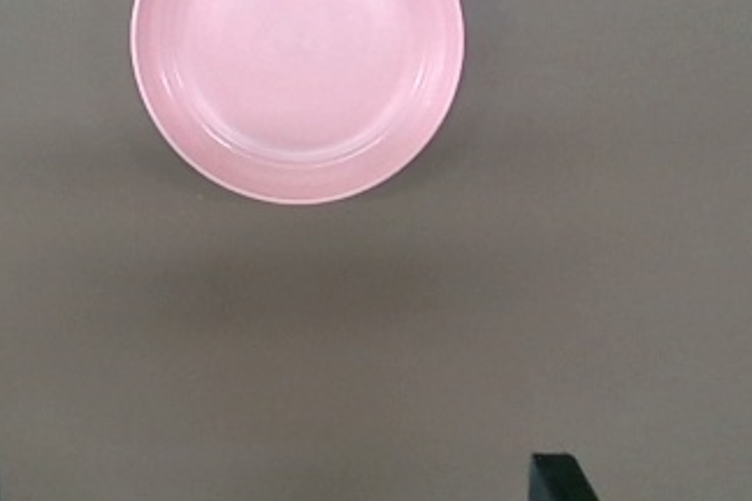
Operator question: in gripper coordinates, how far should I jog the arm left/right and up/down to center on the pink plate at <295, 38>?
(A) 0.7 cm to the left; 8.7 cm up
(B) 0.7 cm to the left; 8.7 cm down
A
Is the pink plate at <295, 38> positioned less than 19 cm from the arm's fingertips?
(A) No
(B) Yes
A
